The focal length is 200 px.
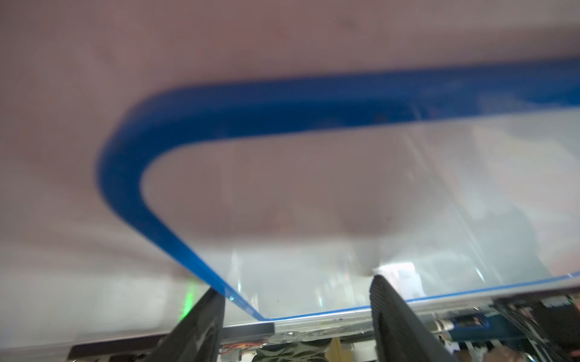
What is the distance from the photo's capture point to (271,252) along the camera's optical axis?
0.076m

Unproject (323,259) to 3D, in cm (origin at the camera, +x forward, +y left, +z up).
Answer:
(8.5, -1.4, -3.2)

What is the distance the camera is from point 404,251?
0.088 metres

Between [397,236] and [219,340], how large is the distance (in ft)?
0.295

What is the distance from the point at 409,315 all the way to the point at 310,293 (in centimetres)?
6.5

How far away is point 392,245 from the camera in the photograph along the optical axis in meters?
0.082

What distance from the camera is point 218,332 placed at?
0.091 m

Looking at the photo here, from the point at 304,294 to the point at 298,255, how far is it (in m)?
0.060

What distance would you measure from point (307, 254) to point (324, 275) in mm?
29

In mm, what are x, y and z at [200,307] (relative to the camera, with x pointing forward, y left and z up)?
(76, 34, -46)

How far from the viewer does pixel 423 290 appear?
0.151 metres

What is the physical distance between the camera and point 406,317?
0.070 m

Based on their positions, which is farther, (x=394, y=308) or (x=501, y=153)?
(x=394, y=308)

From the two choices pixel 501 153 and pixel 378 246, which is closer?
pixel 501 153

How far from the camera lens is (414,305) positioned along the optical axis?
210 millimetres

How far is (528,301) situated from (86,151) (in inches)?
23.19

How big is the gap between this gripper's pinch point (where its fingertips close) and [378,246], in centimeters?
4.5

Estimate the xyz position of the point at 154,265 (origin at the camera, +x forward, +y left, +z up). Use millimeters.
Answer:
(75, 51, -30)

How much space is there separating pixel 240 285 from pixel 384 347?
0.068m

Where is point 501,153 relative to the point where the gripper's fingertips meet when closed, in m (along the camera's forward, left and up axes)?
(-0.050, -0.047, 0.056)

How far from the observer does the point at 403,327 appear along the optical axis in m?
0.069

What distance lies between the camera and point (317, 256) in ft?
0.270
